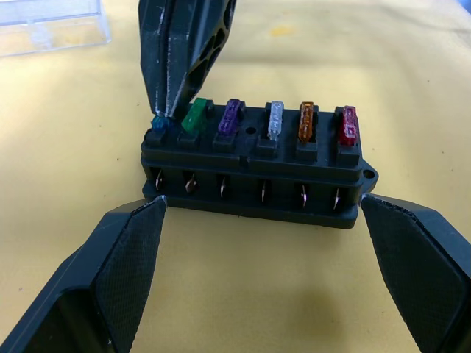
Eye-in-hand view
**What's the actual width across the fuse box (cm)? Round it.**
5 cm

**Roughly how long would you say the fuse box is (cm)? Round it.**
10 cm

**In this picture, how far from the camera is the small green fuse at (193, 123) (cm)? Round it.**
12 cm

